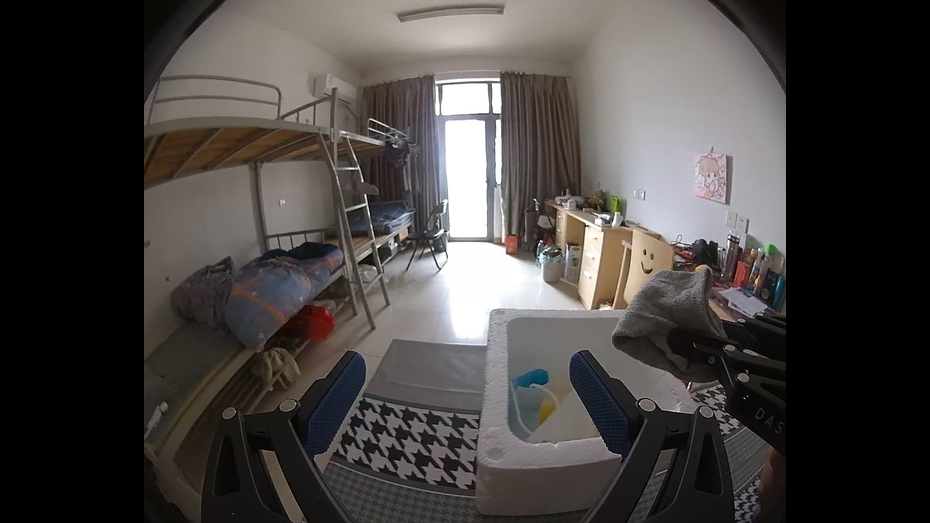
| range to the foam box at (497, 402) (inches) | 6.1 |
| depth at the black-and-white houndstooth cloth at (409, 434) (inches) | 11.0 |
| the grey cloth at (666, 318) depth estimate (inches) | 4.9 |
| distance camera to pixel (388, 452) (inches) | 9.9 |
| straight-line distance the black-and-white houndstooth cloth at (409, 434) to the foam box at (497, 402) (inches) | 7.9 |
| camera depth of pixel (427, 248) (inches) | 134.4 |
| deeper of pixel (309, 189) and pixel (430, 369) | pixel (309, 189) |
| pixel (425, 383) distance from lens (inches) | 14.7 |
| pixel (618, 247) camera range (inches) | 61.4 |
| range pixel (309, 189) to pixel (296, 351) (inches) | 81.0 |
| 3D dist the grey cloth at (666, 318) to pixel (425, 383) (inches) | 13.8 |
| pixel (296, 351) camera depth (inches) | 50.3 |
